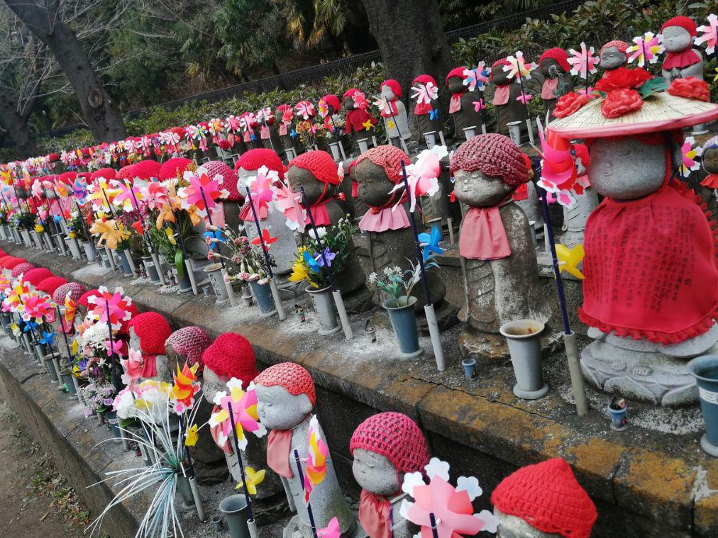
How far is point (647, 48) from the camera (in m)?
3.869
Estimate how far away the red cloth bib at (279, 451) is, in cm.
244.5
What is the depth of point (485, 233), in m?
2.457
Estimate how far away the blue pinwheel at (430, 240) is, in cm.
273.4
